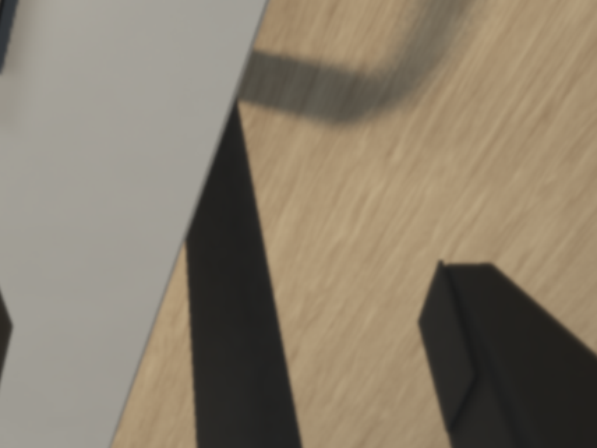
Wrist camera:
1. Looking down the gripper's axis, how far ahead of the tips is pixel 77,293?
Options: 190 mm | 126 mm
126 mm
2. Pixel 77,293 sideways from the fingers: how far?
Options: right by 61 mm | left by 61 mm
left by 61 mm
